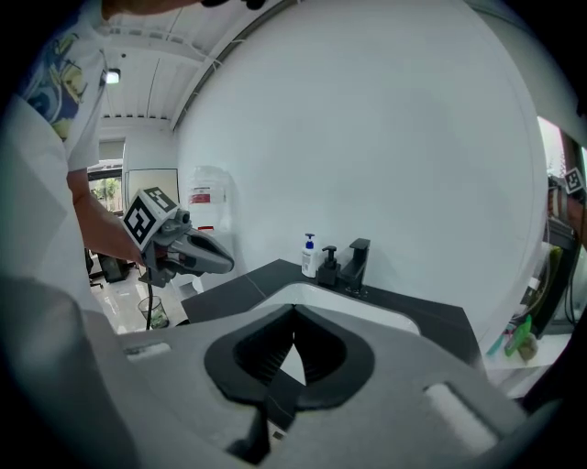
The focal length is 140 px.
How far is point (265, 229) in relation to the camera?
712mm

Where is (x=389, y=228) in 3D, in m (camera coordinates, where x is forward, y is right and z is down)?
(0.384, 0.298, -0.020)

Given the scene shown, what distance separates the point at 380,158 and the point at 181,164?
258.2cm

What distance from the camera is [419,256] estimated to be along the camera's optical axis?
1.099 ft

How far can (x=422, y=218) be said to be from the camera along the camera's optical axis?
0.32m

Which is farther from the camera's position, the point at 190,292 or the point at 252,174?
the point at 190,292

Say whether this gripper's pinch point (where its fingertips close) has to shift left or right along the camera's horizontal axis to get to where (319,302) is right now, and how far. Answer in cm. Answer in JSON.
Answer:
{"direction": "right", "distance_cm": 9.4}

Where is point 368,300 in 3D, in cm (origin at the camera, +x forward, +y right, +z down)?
(37.3, 22.7, 20.3)

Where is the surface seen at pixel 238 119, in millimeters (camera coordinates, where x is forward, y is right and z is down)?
(704, -365, -750)

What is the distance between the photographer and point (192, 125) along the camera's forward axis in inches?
49.90

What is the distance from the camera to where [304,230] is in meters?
0.58

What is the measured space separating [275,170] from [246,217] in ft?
1.11

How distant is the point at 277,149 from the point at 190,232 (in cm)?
54.2

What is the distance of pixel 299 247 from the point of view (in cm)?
60.5

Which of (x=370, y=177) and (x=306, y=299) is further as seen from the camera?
(x=306, y=299)

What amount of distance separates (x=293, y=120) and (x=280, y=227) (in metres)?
0.49

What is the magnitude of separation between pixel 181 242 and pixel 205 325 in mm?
174

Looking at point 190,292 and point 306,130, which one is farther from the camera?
point 190,292

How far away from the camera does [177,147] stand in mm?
1838

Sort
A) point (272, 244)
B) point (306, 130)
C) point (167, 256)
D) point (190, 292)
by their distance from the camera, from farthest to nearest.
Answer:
point (190, 292), point (272, 244), point (306, 130), point (167, 256)

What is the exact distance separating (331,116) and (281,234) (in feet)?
1.77

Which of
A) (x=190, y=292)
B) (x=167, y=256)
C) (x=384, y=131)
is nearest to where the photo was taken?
(x=167, y=256)

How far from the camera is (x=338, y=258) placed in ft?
1.66

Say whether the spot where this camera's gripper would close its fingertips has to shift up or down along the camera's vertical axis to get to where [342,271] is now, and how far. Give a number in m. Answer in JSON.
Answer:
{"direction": "down", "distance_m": 0.040}

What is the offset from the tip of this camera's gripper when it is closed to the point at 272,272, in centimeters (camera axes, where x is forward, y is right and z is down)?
(45.1, -8.2, 10.3)

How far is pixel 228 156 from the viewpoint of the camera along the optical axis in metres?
0.81

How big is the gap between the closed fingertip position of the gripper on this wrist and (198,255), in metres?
0.16
